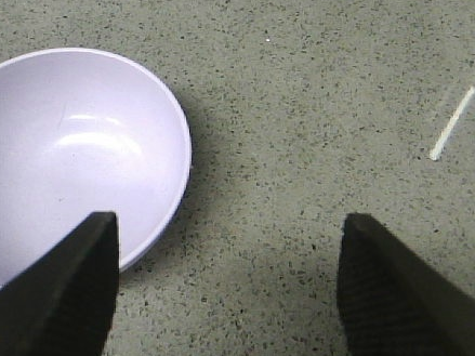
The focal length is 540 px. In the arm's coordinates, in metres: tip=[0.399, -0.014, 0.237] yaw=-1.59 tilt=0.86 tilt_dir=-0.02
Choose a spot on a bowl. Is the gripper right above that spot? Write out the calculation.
Bowl: at (58, 135)
Going straight down, the gripper lands at: (223, 341)
Offset right in the picture ≈ -0.099 m
Offset up in the picture ≈ 0.111 m
Picture right, in the arm's axes = (cos(yaw), sin(yaw)) = (cos(-1.59), sin(-1.59)) = (-0.019, -1.000)
Picture up, in the arm's axes = (-sin(yaw), cos(yaw)) = (1.000, -0.019)
Move = offset right · picture right + offset up · picture up = -0.099 · (-0.019, -1.000) + 0.111 · (1.000, -0.019) = (0.113, 0.097) m
Target = tip + move = (0.399, -0.014) + (0.113, 0.097) = (0.512, 0.083) m
Distance to move = √(0.113² + 0.097²) = 0.149 m
Lined up (within 0.02 m)? 0.149 ≥ 0.02, so no
